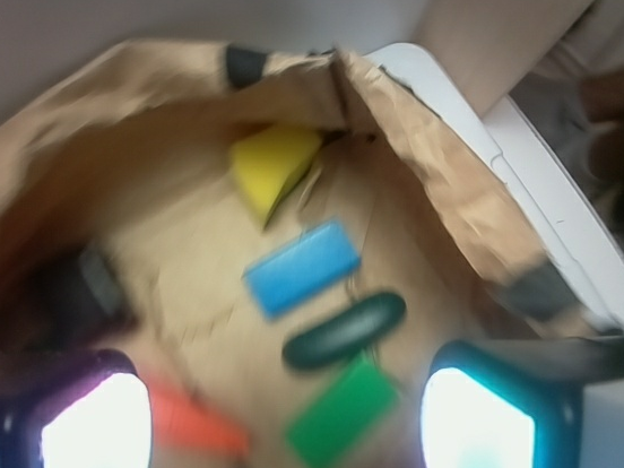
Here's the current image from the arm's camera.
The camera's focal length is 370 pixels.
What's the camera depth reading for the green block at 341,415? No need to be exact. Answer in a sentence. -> From the viewpoint of this photo, the green block at 341,415 is 0.18 m away.
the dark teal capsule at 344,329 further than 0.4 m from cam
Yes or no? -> No
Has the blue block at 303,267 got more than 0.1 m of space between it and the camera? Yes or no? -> Yes
